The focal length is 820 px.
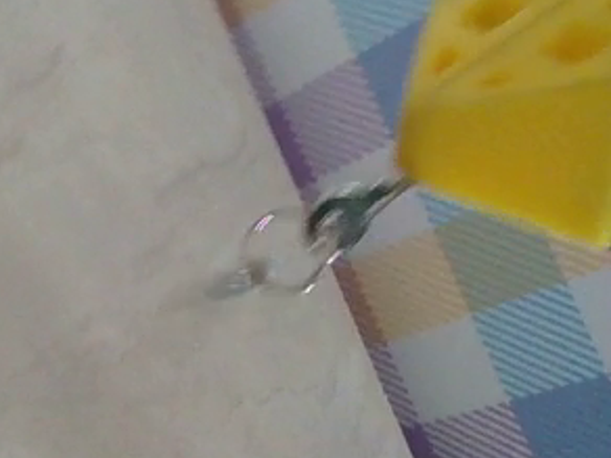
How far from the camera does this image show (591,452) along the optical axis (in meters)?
0.78

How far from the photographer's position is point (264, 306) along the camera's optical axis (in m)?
0.65

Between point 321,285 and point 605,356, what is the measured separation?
0.25 metres

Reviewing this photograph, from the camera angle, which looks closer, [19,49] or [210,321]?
[19,49]

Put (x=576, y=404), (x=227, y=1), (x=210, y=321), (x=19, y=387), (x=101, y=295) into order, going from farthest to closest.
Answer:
1. (x=227, y=1)
2. (x=576, y=404)
3. (x=210, y=321)
4. (x=101, y=295)
5. (x=19, y=387)

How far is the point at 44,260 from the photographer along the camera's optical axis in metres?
0.47

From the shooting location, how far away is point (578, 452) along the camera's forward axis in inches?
30.67

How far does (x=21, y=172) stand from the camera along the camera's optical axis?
0.48m

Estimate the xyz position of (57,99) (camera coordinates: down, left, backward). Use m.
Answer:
(-0.087, 0.165, -0.538)

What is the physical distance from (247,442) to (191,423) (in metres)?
0.06

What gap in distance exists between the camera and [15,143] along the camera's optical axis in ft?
1.60

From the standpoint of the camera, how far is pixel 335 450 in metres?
0.66

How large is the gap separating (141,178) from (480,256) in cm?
35.2

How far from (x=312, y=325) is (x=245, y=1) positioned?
0.35 metres

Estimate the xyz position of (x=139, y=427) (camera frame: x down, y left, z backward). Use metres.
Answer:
(0.120, 0.100, -0.482)

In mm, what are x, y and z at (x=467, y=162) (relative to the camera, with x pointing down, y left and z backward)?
(-11, -27, -149)

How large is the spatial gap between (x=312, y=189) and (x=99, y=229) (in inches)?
14.04

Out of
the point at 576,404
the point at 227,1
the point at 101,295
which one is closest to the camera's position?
the point at 101,295

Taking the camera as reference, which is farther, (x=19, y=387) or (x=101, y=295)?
(x=101, y=295)

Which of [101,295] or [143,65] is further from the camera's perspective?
[143,65]

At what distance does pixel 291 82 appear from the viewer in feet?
2.76

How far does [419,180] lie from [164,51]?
555mm

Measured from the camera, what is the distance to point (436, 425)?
83.1cm
